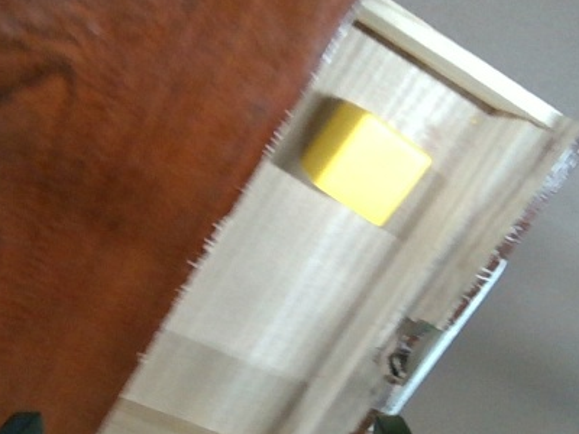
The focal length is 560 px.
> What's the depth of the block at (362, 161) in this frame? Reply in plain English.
The camera is separated from the block at (362, 161) by 314 mm.
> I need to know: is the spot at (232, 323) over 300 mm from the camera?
Yes
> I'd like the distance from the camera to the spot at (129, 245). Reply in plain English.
The z-distance from the camera to the spot at (129, 245) is 270 mm.
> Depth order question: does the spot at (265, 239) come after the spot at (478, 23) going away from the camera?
No
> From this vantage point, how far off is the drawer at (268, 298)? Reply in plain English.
From the lens, the drawer at (268, 298) is about 390 mm away.
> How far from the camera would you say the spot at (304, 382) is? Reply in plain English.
From where the picture was taken, the spot at (304, 382) is about 416 mm away.
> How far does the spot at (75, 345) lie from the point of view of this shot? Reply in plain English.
Relative to the camera, the spot at (75, 345) sits at a depth of 283 mm.
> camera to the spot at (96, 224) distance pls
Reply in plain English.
From the lens, the spot at (96, 224) is about 265 mm away.
